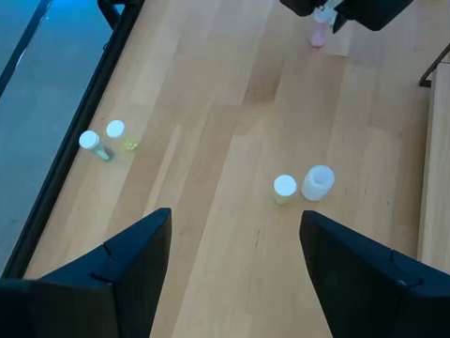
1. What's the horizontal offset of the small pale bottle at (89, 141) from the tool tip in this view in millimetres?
184 mm to the left or so.
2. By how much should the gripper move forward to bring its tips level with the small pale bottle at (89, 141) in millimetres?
Approximately 325 mm.
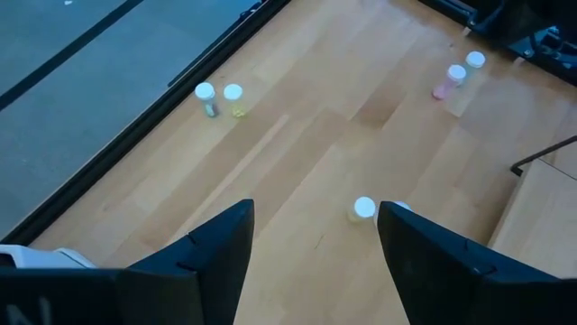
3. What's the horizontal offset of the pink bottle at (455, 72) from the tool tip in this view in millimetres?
244 mm to the right or so.
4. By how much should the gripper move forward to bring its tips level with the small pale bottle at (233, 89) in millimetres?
Approximately 344 mm.
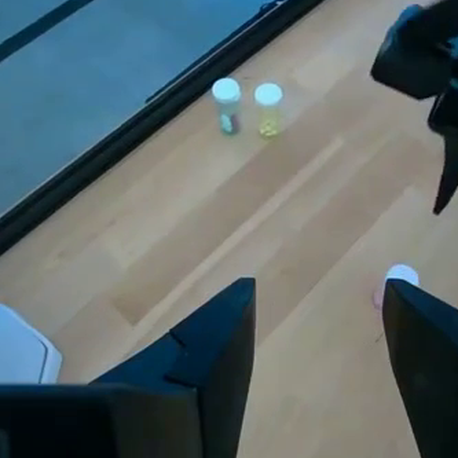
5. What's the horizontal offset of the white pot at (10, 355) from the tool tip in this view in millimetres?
199 mm to the left or so.
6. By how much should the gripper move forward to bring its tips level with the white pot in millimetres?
Approximately 162 mm.
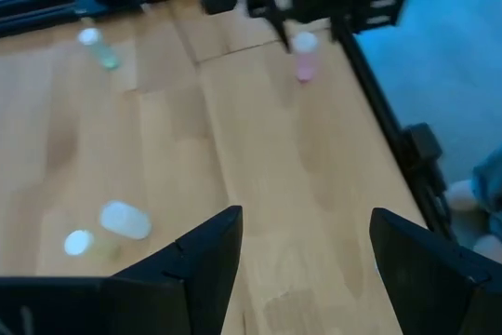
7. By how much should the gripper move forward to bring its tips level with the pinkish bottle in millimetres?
Approximately 283 mm.
